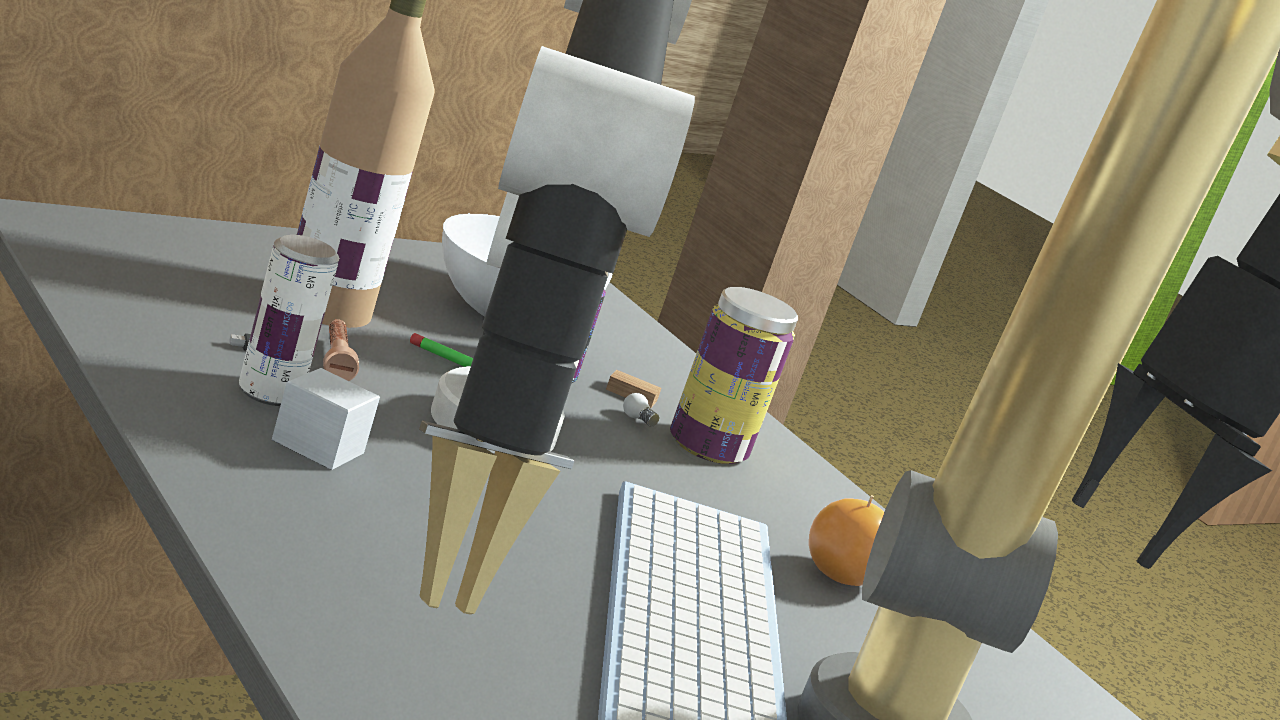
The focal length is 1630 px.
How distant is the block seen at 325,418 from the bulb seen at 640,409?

0.37m.

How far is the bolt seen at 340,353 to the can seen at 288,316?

0.11m.

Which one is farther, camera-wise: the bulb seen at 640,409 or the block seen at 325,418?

The bulb.

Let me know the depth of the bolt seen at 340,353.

1.41m.

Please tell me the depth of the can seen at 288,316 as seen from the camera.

1.31m.

